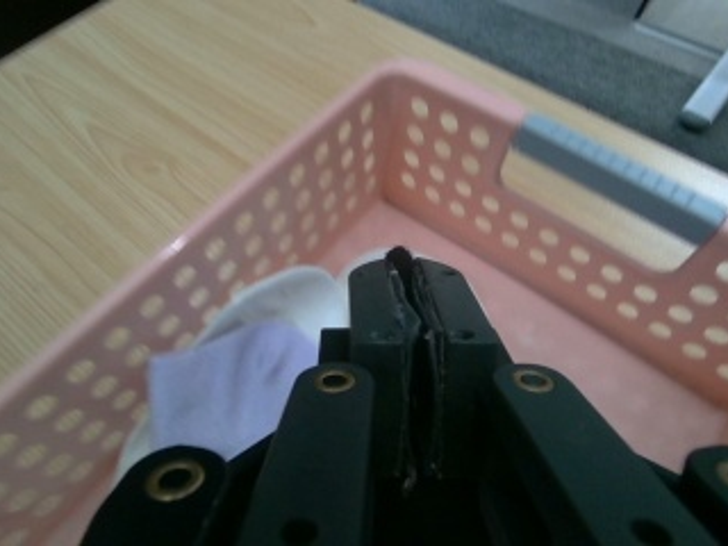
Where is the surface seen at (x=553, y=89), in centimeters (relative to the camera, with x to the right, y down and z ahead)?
(47.2, -45.5, 122.8)

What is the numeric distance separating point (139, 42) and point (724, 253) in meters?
0.373

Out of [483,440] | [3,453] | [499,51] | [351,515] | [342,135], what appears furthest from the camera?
[499,51]

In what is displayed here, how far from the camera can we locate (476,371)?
0.080 metres

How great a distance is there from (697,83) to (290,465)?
1525mm

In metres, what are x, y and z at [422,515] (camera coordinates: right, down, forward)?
(0.010, 0.040, 0.082)

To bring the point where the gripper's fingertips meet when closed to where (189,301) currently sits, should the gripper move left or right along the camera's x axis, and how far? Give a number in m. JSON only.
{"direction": "left", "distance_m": 0.073}

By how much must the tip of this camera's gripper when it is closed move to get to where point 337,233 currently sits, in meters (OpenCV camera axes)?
(-0.021, -0.029, 0.142)

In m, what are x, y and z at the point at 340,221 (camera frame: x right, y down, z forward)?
(-0.012, -0.026, 0.250)

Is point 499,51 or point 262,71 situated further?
point 499,51

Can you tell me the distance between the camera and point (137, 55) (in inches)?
13.49

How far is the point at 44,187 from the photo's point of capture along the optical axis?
285 millimetres

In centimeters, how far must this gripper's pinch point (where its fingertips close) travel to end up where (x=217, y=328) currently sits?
11.3

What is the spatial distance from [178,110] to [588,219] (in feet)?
0.848

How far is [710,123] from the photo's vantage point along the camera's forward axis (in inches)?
44.46

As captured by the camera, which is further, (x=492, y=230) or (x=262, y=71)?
(x=262, y=71)

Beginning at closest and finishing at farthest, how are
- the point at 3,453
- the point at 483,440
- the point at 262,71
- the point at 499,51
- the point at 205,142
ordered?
the point at 483,440 < the point at 3,453 < the point at 205,142 < the point at 262,71 < the point at 499,51

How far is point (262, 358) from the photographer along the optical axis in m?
0.213

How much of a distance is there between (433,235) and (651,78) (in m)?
1.280

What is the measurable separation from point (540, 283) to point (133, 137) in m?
0.255

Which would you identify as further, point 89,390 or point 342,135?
point 342,135

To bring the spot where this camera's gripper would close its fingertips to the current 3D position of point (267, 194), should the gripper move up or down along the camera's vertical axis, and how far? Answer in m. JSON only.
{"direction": "up", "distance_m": 0.039}

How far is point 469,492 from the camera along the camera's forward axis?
0.083 metres

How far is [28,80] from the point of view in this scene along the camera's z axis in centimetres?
33.1

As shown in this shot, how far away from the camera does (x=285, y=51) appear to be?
344mm

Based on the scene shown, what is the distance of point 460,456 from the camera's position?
82 millimetres

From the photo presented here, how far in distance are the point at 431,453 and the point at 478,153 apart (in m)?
0.160
